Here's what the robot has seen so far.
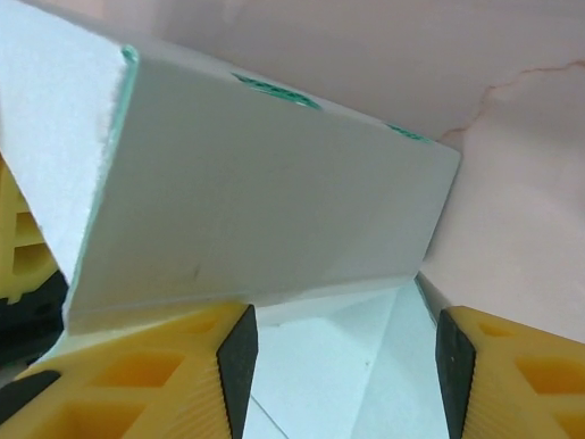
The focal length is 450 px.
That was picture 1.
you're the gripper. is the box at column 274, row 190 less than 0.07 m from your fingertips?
yes
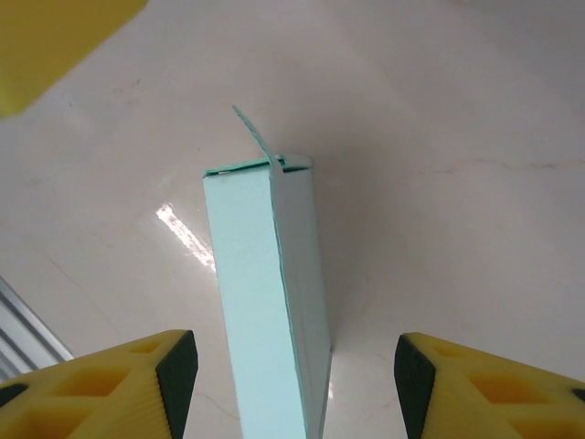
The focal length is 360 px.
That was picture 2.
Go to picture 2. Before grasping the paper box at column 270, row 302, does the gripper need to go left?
yes
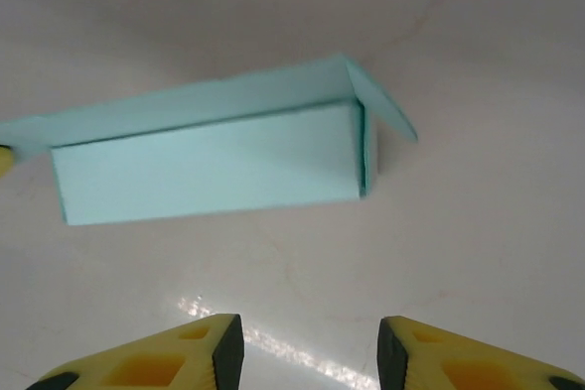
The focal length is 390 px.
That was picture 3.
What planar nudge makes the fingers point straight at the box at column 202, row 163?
0.047 m left / 0.008 m up
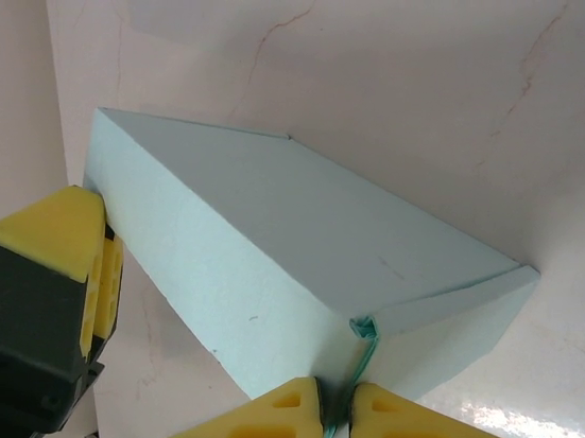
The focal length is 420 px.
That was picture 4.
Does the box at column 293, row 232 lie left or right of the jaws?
left
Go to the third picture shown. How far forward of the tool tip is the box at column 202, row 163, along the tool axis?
0.087 m
